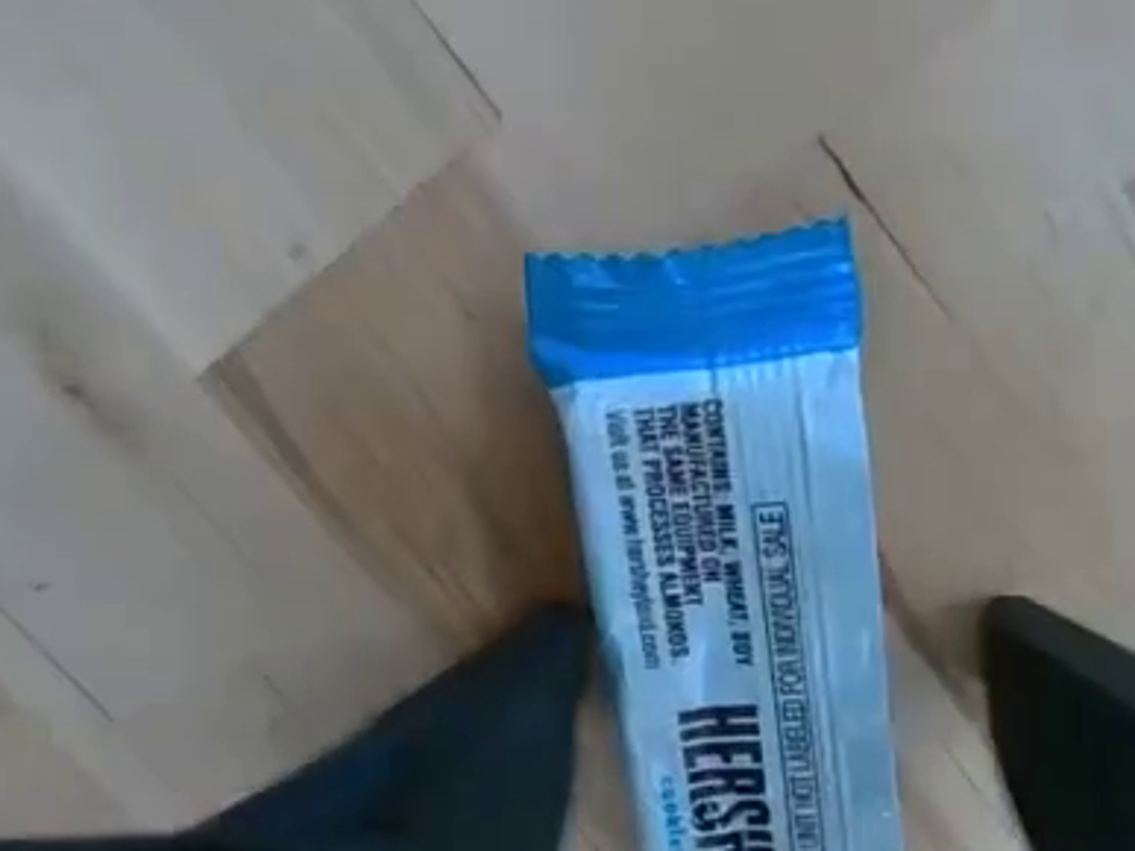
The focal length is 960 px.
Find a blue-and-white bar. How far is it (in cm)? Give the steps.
Location: (731, 696)
Endpoints: (599, 633), (880, 610)
Span in pixels = sqrt((880 - 599)**2 + (633 - 610)**2) = 282 px
Real span ~ 2.7 cm
Distance from the camera = focal length * real span / span in pixels = 960 * 2.7 / 282 = 9.2 cm
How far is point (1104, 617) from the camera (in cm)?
10.2
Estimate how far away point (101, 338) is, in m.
0.093
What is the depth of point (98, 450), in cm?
9.6
